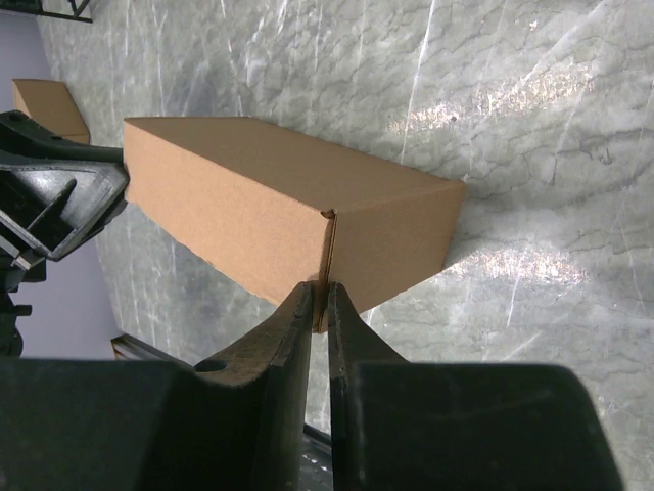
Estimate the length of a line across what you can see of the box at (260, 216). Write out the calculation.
Real span ≈ 18.7 cm
Endpoints: (130, 176), (438, 271)
Apparent span = √((438 - 130)² + (271 - 176)²) = 322 px
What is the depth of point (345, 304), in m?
0.119
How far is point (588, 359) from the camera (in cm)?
17.4
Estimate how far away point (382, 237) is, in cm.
15.8
